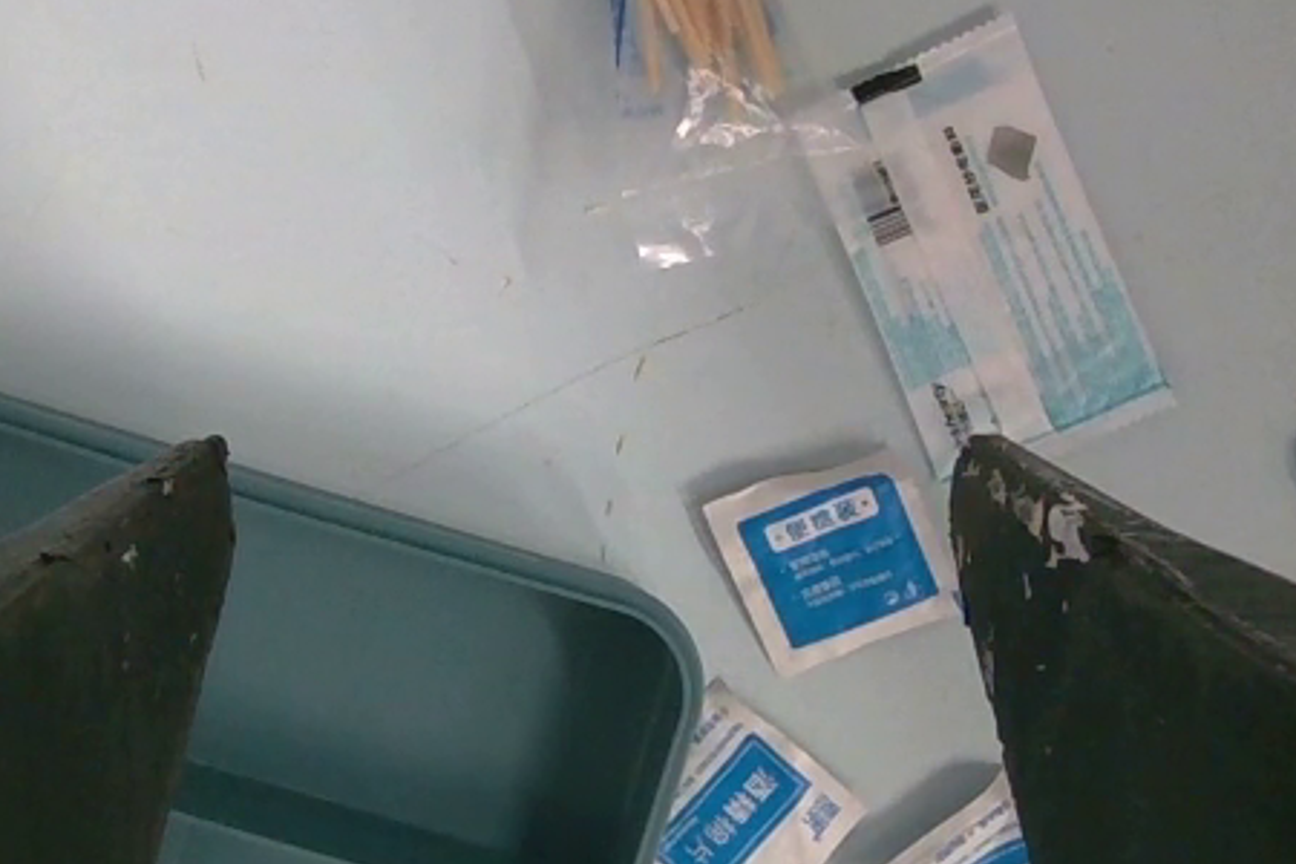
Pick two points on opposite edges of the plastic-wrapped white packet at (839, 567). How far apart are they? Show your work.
Real size ≈ 4.5 cm
Edge pixels: (806, 472), (866, 644)
Apparent size = √((866 - 806)² + (644 - 472)²) = 182 px
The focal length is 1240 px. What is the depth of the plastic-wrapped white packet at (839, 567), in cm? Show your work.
Distance = focal length · real size / apparent size = 1240 · 4.5 / 182 = 30.7 cm
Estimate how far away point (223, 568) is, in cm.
14.6
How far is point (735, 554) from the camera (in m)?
0.299
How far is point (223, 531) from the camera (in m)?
0.146
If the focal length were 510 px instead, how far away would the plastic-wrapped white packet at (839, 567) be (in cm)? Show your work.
Distance = focal length · real size / apparent size = 510 · 4.5 / 182 = 12.6 cm
